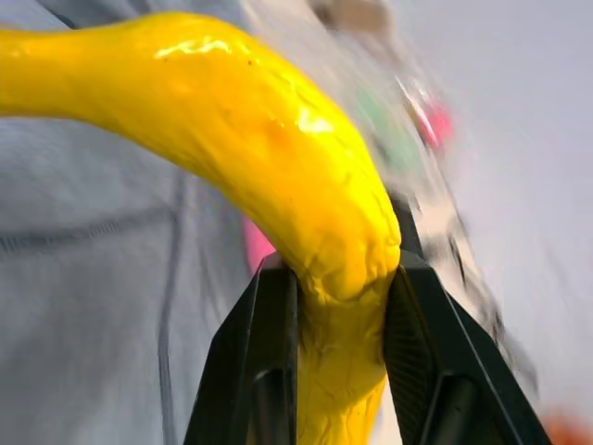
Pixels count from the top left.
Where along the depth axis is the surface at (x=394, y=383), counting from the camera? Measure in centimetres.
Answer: 7.8
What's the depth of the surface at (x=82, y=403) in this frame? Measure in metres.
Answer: 0.152
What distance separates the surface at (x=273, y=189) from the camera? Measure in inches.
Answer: 2.6
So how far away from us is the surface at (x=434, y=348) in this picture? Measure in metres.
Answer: 0.062
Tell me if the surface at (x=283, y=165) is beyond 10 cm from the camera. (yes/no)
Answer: No.
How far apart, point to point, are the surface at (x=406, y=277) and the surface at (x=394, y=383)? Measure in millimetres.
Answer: 25
